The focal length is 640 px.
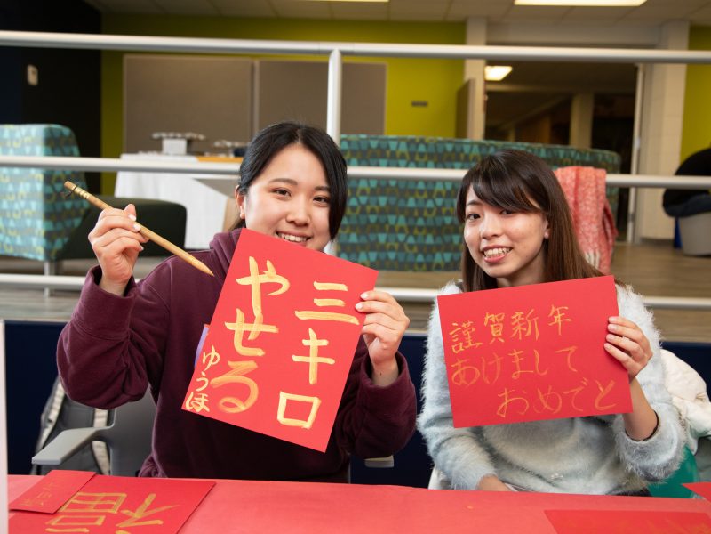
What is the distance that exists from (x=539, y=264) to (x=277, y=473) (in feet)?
1.84

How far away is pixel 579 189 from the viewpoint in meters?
1.68

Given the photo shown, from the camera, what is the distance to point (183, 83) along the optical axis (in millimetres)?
7105

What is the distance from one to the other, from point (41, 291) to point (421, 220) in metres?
1.62

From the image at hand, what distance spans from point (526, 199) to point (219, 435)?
60cm

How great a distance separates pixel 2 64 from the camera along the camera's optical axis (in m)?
5.92

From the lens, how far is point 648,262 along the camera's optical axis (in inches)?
179

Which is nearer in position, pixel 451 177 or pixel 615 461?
pixel 615 461

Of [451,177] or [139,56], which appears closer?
[451,177]

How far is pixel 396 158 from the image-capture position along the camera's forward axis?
2807mm

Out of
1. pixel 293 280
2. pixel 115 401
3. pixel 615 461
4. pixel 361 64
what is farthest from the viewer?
pixel 361 64

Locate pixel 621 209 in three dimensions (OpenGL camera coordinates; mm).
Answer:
(3477, 749, -8297)

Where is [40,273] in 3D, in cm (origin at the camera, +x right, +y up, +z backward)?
(-161, -3, -324)

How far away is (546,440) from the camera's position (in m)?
1.01

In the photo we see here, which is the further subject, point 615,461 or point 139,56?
point 139,56

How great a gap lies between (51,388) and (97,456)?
0.78 ft

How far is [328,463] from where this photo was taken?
0.95m

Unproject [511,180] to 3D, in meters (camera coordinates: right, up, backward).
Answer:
(0.25, 0.14, -1.01)

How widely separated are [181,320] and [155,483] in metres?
0.36

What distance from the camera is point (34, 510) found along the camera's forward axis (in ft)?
1.78

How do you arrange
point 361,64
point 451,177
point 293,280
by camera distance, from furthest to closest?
1. point 361,64
2. point 451,177
3. point 293,280

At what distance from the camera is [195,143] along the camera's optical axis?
7.02m

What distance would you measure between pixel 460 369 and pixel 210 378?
308 mm
